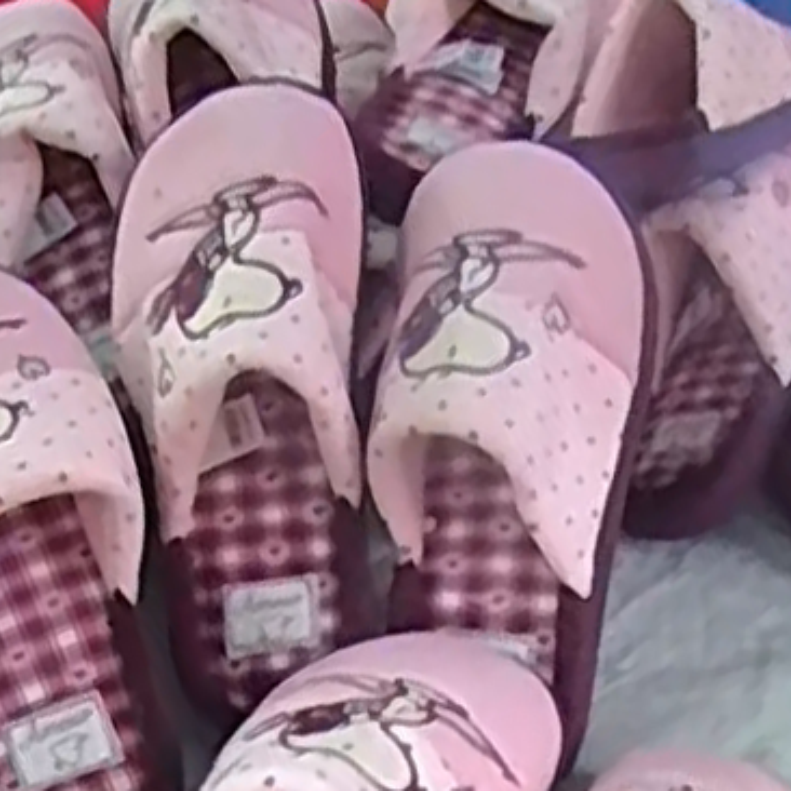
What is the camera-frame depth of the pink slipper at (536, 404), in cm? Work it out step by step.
Opposite edges: (484, 143), (564, 769)
Physical size parallel to the image plane: about 23.2 cm
Apparent size = sqrt((564 - 484)^2 + (769 - 143)^2) = 631 px
Focal length: about 1430 px
Depth = focal length * physical size / apparent size = 1430 * 23.2 / 631 = 52.6 cm
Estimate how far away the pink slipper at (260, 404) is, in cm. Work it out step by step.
Opposite edges: (227, 87), (248, 713)
Physical size parallel to the image plane: about 23.5 cm
Apparent size = sqrt((248 - 227)^2 + (713 - 87)^2) = 626 px
Depth = focal length * physical size / apparent size = 1430 * 23.5 / 626 = 53.7 cm
